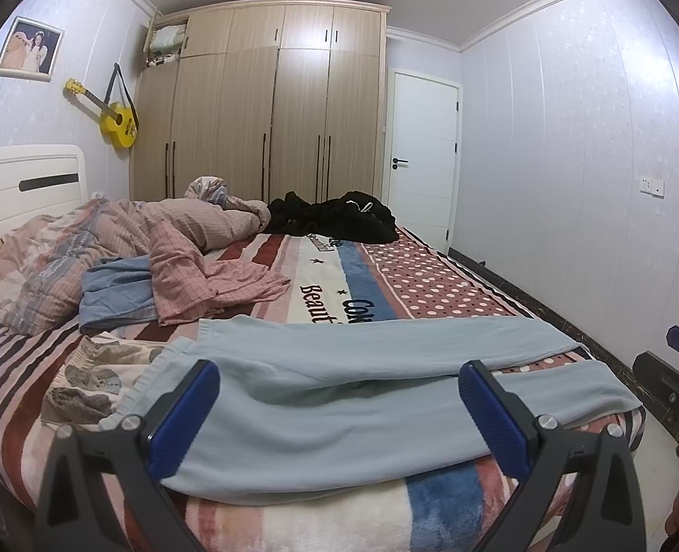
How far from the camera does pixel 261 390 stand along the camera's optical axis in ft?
0.950

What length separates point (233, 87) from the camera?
1726mm

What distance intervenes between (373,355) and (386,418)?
118mm

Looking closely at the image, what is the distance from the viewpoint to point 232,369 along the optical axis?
11.28 inches

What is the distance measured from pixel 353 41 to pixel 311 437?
2539 millimetres

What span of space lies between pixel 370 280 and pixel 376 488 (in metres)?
0.558

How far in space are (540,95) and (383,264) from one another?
1.972m

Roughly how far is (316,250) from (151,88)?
2.197 meters

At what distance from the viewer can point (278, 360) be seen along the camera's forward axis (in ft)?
1.059

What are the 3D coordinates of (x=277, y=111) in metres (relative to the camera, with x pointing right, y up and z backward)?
(-0.471, 1.252, -1.856)

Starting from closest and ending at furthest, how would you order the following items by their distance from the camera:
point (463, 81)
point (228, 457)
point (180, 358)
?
point (228, 457) < point (180, 358) < point (463, 81)

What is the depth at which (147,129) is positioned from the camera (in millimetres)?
1712

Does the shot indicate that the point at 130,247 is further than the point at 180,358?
Yes

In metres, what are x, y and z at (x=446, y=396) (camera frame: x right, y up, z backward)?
(0.138, -0.156, -0.324)

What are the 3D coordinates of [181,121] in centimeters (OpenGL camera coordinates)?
(-125.7, 123.8, -174.9)

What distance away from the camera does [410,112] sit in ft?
8.157

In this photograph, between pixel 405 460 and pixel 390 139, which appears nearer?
pixel 405 460

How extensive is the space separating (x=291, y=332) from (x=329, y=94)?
6.713ft

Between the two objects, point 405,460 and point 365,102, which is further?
point 365,102

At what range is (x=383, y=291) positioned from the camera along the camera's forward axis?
67.4cm

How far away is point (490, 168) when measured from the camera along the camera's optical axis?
2.203 meters

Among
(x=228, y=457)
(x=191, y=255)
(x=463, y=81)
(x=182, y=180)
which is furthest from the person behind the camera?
(x=463, y=81)

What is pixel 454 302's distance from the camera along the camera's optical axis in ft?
2.019
